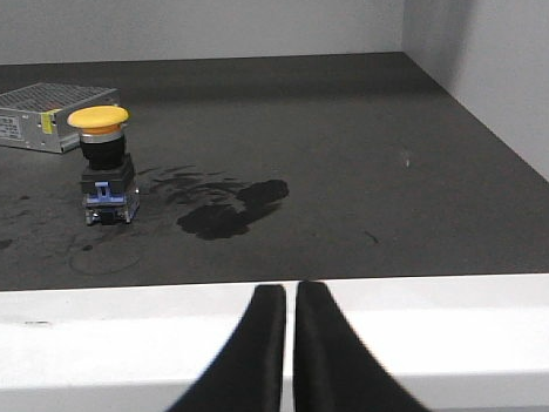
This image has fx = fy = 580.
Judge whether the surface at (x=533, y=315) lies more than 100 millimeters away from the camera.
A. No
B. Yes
B

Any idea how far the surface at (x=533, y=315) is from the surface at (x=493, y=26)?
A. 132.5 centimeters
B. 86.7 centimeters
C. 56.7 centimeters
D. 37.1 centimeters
D

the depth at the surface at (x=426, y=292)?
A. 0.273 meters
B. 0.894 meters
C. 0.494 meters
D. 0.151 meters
A

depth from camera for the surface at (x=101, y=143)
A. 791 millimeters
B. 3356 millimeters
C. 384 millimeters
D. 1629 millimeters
C

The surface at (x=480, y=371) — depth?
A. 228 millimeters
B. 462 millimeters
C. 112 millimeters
A

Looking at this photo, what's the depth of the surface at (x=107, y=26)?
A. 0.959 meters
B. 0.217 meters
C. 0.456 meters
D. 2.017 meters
A

